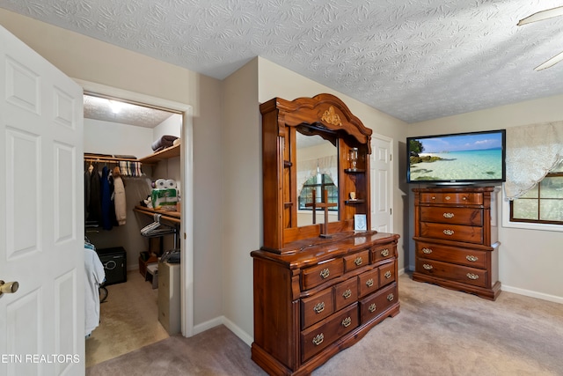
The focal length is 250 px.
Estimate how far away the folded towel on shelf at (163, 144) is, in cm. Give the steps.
Edge pixels: (151, 147), (178, 137)
Actual size ~ 39.0 cm
Size in the image = sqrt((178 - 151)**2 + (147 - 137)**2) = 29 px
Depth = focal length * actual size / size in the image = 250 * 39.0 / 29 = 336.2 cm
